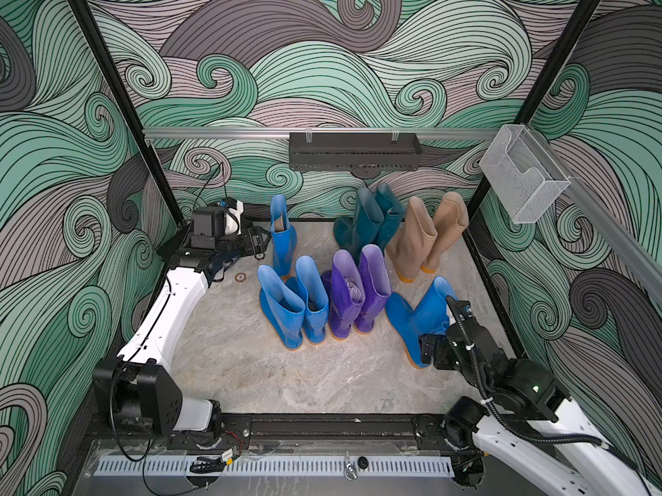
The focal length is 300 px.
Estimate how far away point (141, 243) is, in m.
1.01
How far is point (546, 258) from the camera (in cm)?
86.7
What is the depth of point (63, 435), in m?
0.69
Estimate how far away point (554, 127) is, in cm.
83.7
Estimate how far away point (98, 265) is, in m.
0.81
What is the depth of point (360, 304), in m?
0.69
